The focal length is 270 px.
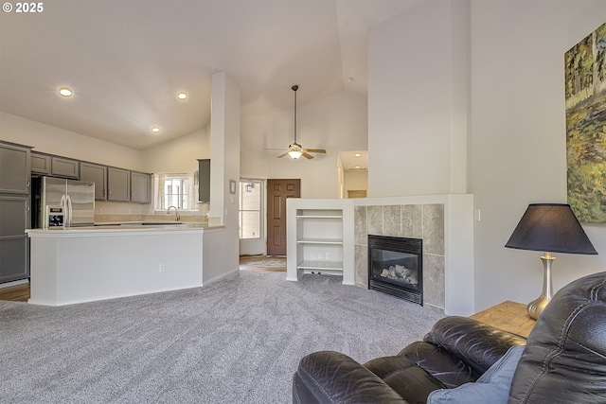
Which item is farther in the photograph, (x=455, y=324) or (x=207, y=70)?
(x=207, y=70)

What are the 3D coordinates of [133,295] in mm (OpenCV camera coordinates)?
(-2276, 1262, 3607)

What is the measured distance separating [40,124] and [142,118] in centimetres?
164

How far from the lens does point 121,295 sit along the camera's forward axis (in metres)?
3.56

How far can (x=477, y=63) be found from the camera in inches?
110

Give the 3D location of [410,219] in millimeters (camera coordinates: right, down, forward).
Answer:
(1372, 230, 3420)

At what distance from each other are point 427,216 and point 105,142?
22.4ft

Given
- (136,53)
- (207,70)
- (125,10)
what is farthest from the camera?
(207,70)

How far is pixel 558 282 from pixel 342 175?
20.9 feet

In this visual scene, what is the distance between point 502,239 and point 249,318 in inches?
104

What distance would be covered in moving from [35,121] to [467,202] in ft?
23.0

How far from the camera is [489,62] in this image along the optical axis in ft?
8.67

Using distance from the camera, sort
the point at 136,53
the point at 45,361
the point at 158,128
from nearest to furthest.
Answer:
the point at 45,361, the point at 136,53, the point at 158,128

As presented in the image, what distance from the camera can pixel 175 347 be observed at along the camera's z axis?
2271mm

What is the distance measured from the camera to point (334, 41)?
14.9 ft

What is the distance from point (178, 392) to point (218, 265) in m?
2.89

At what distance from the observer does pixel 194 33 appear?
3.71 m

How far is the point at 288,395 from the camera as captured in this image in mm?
1675

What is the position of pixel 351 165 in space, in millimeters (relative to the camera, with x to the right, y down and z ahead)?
(1521, -1152, 8359)

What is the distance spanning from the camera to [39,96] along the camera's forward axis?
4.18 m

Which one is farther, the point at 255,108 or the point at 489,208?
the point at 255,108

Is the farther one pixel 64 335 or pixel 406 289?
pixel 406 289

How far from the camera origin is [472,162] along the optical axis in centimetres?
293
